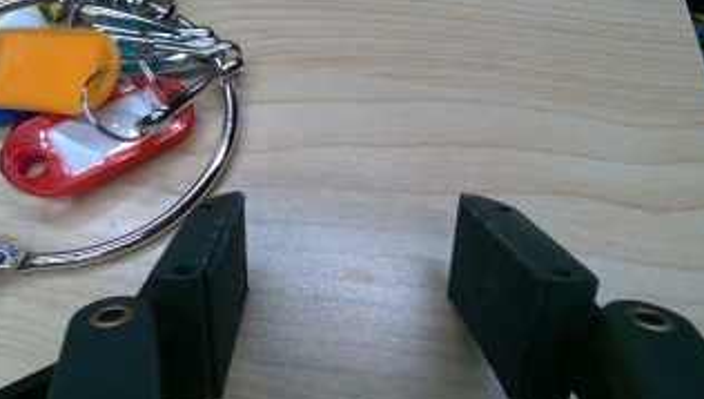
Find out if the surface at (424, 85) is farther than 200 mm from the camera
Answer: No
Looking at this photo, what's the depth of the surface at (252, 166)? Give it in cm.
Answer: 12.6 cm
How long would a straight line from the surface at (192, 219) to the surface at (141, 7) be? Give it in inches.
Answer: 3.5 in
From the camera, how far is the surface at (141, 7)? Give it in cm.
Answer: 14.1 cm
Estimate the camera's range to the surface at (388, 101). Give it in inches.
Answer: 5.5 in
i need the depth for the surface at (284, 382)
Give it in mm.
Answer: 99 mm
